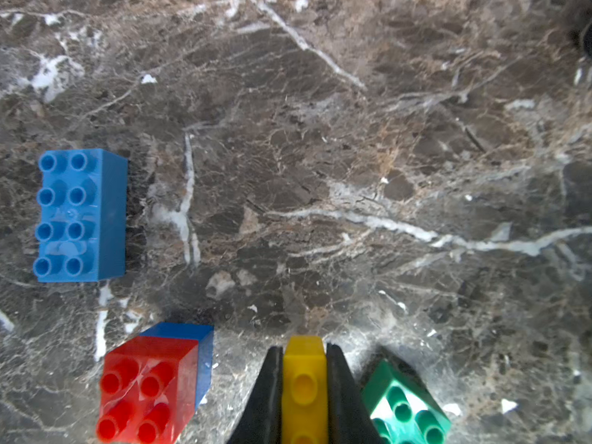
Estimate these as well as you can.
Is the point at (541,277) nearer than 20 cm to the camera or not?
yep
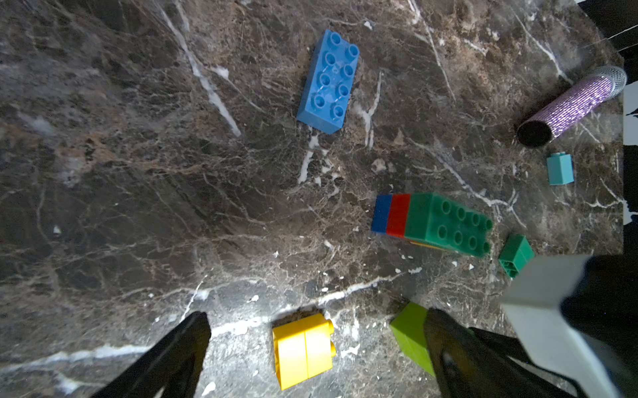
Is the yellow plastic brick seen at (303,350) nearer than 10 cm to the camera or not?
nope
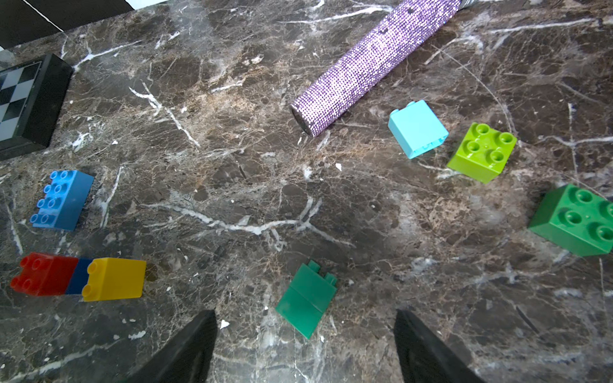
Is the teal-green brick seen at (306,292) nearer than 8.3 cm to the camera or not?
nope
